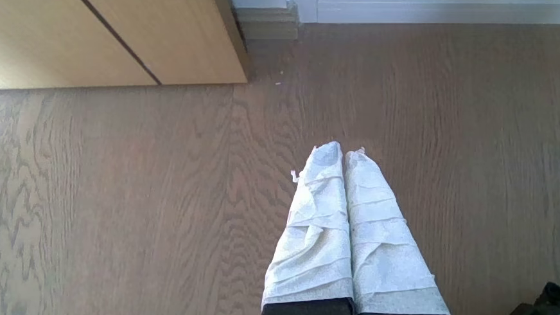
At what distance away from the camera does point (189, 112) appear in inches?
29.61

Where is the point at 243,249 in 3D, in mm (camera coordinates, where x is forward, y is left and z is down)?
(681, 60, 150)

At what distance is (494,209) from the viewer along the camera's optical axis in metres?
0.663

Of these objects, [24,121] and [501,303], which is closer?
[501,303]

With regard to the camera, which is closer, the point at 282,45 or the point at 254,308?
the point at 254,308

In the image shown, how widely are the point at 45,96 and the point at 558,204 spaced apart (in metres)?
0.908

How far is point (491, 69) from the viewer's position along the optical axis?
0.727 m

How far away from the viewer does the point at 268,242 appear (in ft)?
2.221

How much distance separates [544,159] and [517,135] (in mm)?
58

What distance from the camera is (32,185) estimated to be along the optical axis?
74.1 centimetres

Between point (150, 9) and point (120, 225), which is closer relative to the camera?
point (150, 9)

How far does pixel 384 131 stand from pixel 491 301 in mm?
320

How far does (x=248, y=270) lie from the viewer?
26.41 inches

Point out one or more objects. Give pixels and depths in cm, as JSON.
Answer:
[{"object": "light wood panel", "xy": [47, 11], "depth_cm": 54.1}, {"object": "wooden floor", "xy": [81, 230], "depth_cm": 71.3}]

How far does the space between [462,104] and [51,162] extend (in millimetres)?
722

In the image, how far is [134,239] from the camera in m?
0.700

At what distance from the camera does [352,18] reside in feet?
2.494

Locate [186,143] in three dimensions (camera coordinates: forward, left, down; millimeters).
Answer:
(737, 161, -24)
